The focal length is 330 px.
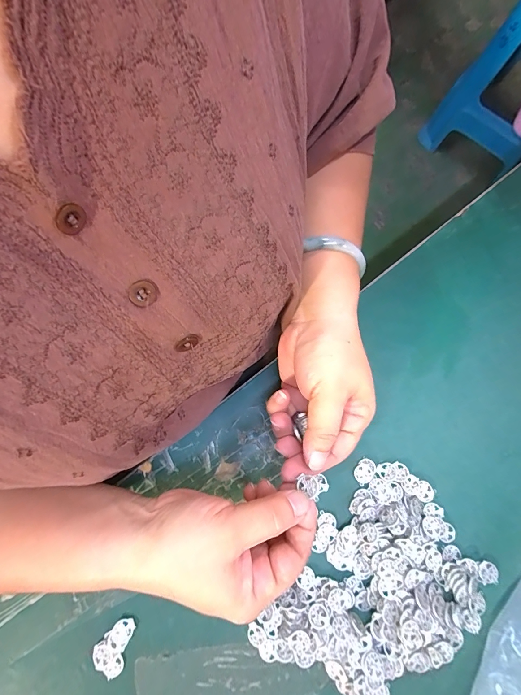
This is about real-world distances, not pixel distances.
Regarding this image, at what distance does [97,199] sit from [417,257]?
29.5 cm

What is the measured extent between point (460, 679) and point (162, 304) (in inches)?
13.62

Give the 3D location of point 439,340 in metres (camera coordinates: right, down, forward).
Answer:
(0.166, -0.006, 0.306)

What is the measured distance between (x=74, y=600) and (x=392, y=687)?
25.1 centimetres

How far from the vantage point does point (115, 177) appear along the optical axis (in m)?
0.135

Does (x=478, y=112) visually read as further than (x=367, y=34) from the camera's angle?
Yes

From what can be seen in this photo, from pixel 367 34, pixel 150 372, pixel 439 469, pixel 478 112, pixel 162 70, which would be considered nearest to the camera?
pixel 162 70

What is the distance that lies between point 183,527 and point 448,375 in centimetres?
25.6

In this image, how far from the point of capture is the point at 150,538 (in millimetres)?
182

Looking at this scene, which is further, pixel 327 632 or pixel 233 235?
pixel 327 632

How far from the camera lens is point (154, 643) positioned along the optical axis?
0.250 metres

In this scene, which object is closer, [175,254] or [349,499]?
[175,254]

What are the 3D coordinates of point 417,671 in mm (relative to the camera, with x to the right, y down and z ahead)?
(117, 242, 245)

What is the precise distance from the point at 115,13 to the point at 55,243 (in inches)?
3.27

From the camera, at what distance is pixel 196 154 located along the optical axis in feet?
0.467

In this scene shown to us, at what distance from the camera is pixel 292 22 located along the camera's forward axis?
0.479ft

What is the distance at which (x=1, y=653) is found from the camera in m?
0.249

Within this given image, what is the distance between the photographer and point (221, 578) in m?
0.174

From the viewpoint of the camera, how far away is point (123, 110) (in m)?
0.126

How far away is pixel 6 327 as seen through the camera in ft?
0.449

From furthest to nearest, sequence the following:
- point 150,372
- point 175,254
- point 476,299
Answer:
point 476,299
point 150,372
point 175,254

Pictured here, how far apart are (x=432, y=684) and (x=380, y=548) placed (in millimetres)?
103

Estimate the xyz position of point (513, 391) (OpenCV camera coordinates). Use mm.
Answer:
(226, 39, 294)
